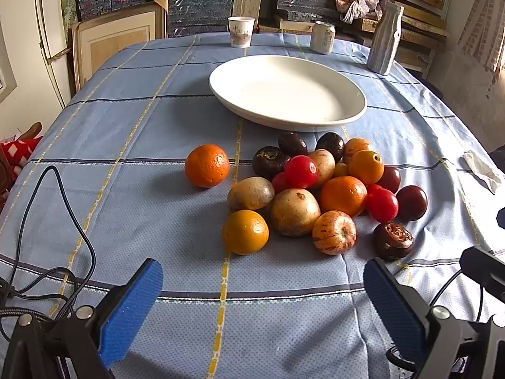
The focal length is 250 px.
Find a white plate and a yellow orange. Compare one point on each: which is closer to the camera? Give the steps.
White plate: at (290, 68), depth ≈ 44.7 cm
Yellow orange: at (245, 231), depth ≈ 18.8 cm
Comparison: 18.8 < 44.7
Closer to the camera: yellow orange
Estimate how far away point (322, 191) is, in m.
0.227
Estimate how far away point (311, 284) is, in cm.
18.2
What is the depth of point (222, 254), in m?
0.204
